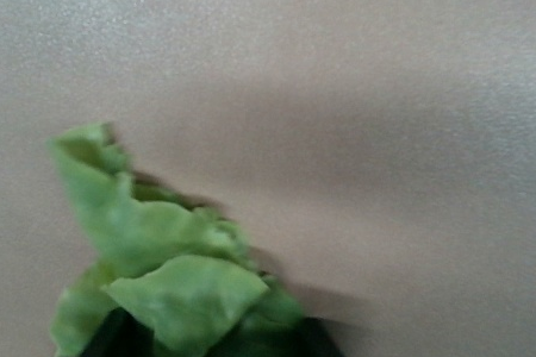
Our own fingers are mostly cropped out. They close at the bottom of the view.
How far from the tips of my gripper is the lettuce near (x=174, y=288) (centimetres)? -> 4.8cm
